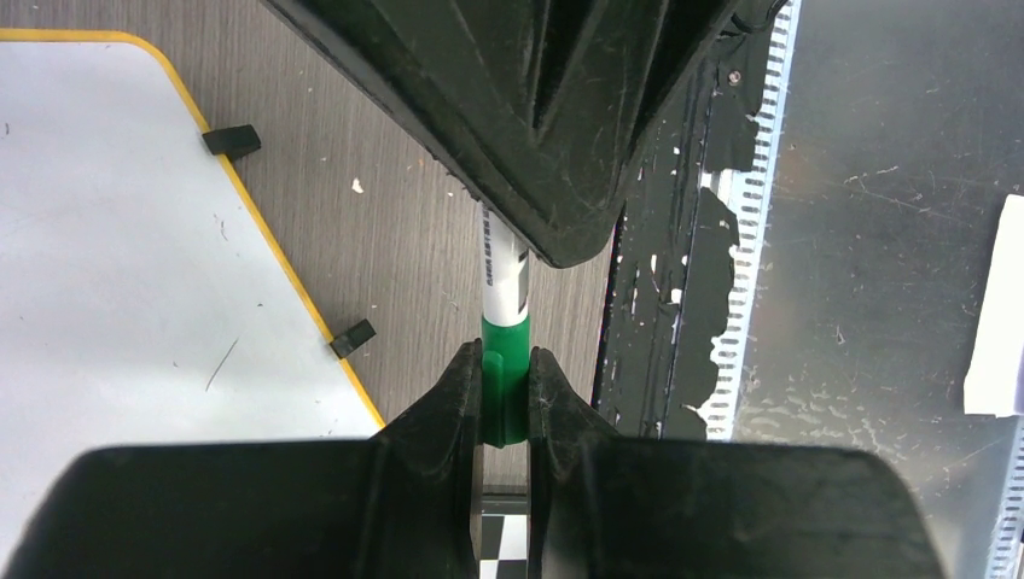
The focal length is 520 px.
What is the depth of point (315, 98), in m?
0.340
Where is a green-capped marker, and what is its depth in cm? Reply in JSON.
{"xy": [502, 250], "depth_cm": 10.3}
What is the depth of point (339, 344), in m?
0.330
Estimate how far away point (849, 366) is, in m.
0.469
